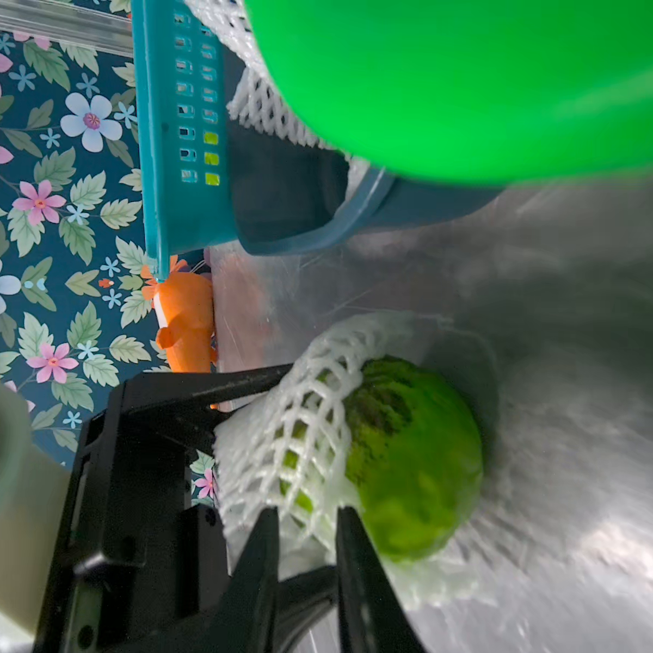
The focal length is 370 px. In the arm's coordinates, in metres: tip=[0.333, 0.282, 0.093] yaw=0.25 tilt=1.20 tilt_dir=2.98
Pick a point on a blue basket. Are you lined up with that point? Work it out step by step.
Blue basket: at (187, 209)
Going straight down, the gripper lands at: (442, 489)
Error right in the picture ~ -0.131 m
Error up in the picture ~ 0.097 m
Picture right, in the arm's axes = (cos(yaw), sin(yaw)) = (cos(0.25), sin(0.25)) = (0.969, 0.247)
Picture up, in the arm's axes = (-sin(yaw), cos(yaw)) = (-0.247, 0.969)
Move = error right * picture right + error up * picture up = -0.131 * (0.969, 0.247) + 0.097 * (-0.247, 0.969) = (-0.151, 0.062) m
Goal = tip + move = (0.333, 0.282) + (-0.151, 0.062) = (0.182, 0.344) m
Distance to move = sqrt((-0.151)**2 + 0.062**2) = 0.163 m
Lined up (within 0.02 m)? 0.163 >= 0.02, so no
